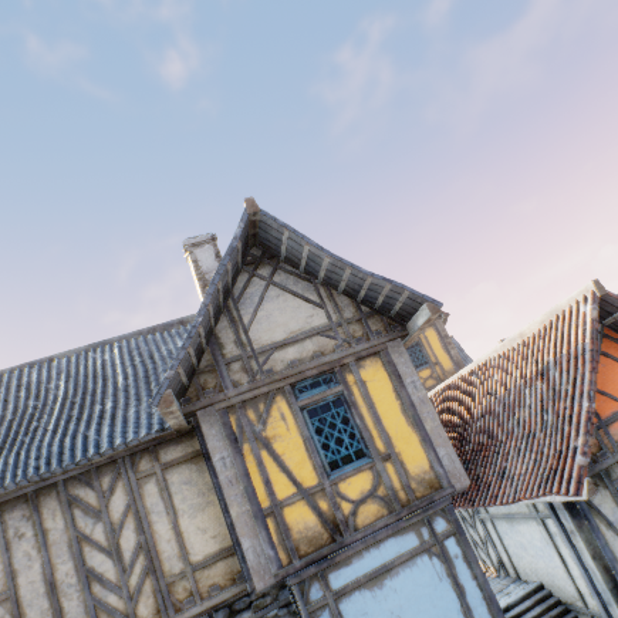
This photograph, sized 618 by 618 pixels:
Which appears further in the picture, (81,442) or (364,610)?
(81,442)

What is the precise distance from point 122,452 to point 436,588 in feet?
19.2

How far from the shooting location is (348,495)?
7506mm

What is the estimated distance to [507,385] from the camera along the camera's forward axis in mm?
10088

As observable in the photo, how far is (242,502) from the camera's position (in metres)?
7.27

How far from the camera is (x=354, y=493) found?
24.7ft

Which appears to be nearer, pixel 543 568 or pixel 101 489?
pixel 101 489

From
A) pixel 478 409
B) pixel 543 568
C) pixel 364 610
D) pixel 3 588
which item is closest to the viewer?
pixel 364 610

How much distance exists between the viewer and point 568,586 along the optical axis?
794cm

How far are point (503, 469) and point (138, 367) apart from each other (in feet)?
26.5

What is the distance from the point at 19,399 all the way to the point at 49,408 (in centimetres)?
91

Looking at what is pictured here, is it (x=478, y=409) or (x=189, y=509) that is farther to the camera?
(x=478, y=409)

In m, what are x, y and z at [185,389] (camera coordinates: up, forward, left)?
(-1.42, 7.85, 2.08)

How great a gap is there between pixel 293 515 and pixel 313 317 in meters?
3.56

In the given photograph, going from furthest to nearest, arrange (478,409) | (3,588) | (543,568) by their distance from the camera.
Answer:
(478,409) → (543,568) → (3,588)

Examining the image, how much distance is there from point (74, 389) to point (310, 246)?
18.9 feet

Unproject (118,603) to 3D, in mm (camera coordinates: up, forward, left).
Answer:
(-4743, 7227, 3035)

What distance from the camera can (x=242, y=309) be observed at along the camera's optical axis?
8682 millimetres

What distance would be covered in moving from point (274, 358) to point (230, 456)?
1869 mm

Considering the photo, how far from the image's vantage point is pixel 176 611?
7.25 metres

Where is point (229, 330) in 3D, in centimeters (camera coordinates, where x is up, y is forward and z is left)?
(-43, 847, 143)

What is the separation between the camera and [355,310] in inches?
354

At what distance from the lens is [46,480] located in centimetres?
783
